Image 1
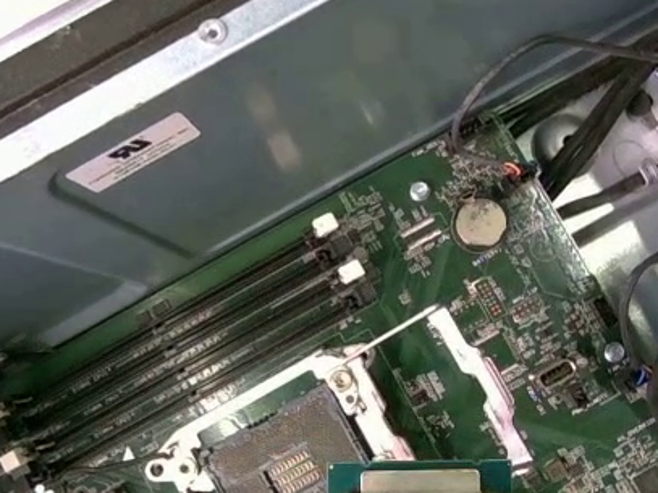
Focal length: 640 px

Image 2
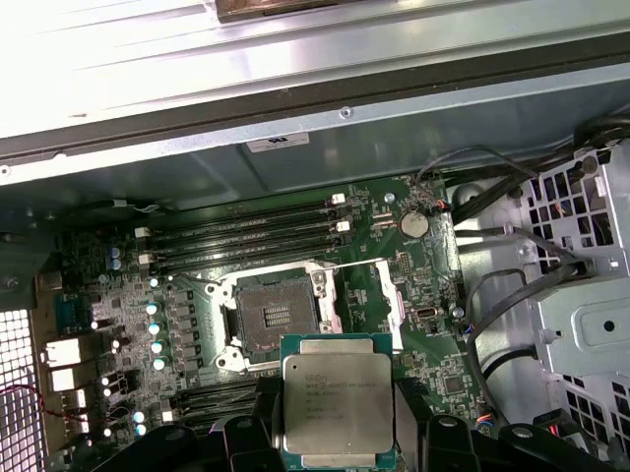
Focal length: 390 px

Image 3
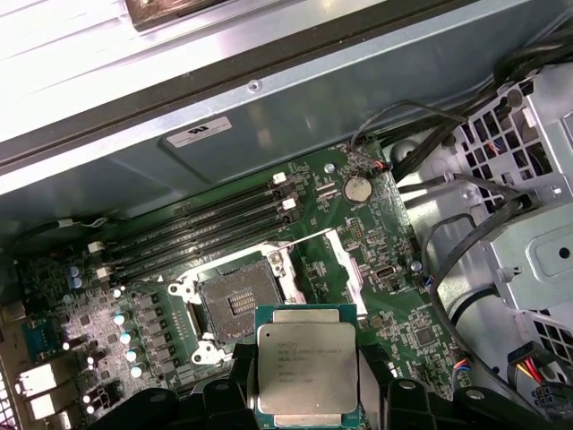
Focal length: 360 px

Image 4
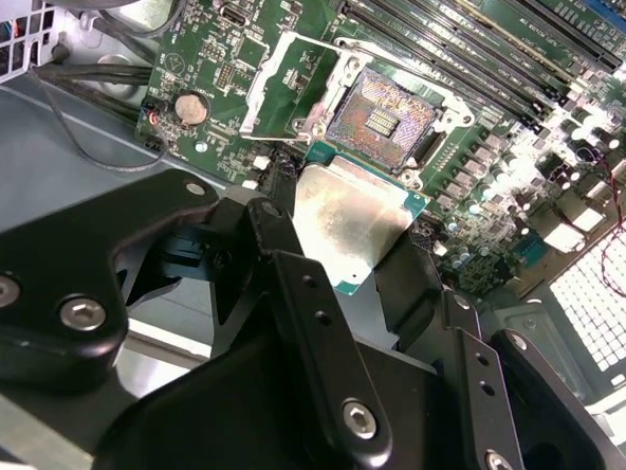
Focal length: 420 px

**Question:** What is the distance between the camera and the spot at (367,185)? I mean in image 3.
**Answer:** 27.3 cm

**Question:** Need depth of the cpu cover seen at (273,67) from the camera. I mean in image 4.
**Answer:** 25.1 cm

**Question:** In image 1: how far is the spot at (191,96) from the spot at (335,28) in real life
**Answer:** 3.5 cm

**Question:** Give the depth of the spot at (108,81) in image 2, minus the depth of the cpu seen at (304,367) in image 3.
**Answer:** 18.3 cm

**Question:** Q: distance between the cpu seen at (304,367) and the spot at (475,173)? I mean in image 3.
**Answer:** 21.3 cm

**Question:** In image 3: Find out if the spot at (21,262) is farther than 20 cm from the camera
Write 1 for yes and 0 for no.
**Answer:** 1

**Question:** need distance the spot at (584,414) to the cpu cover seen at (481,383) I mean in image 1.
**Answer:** 4.3 cm

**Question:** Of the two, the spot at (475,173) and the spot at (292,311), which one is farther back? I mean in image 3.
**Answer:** the spot at (475,173)

